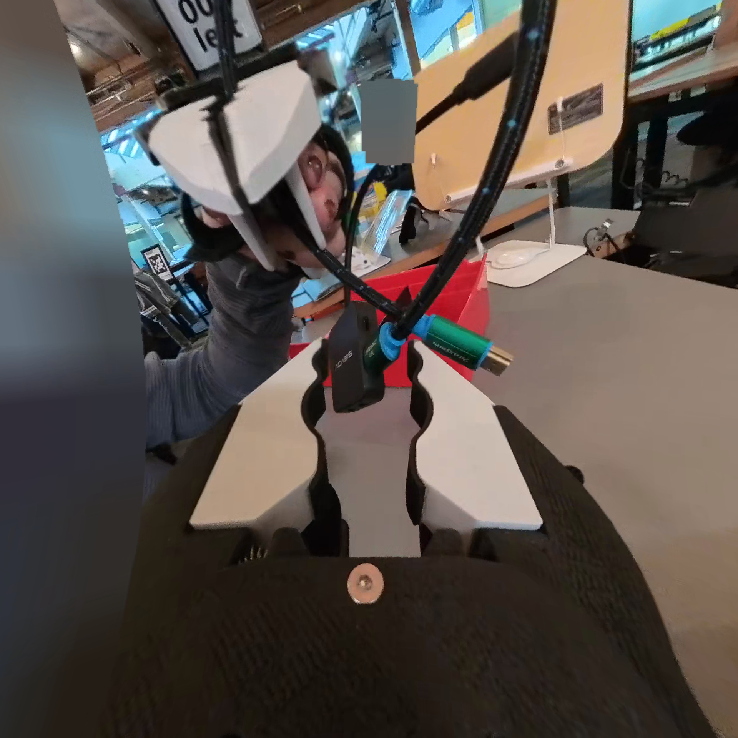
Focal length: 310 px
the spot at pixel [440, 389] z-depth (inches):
4
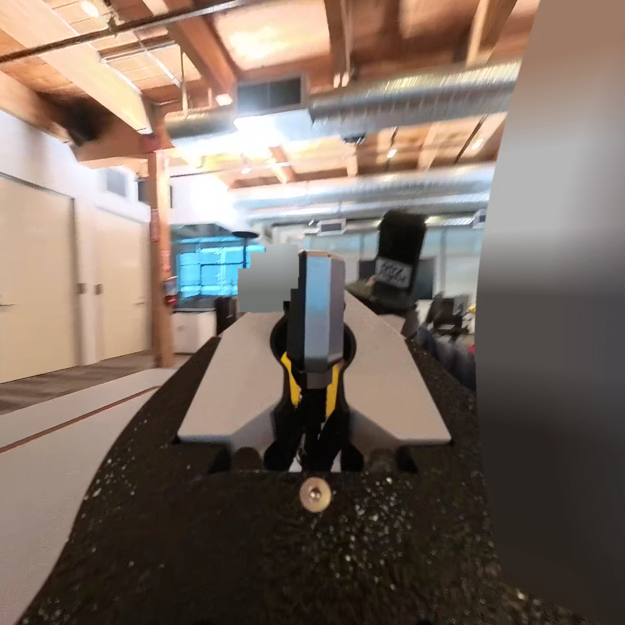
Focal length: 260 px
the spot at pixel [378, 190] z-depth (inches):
182
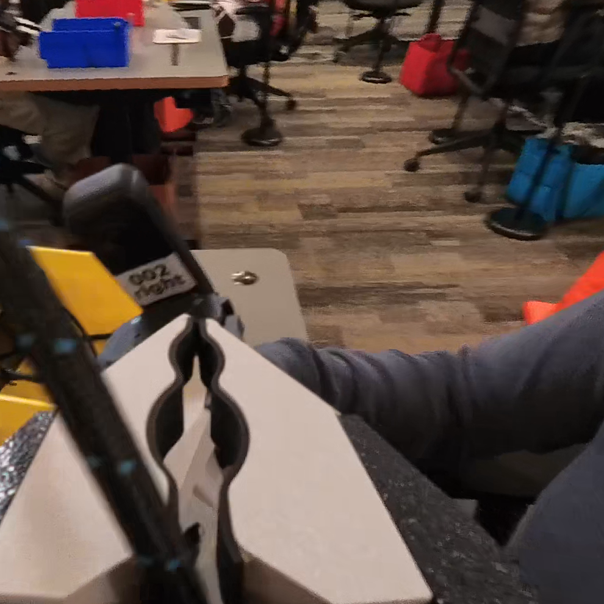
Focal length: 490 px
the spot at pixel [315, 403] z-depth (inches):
4
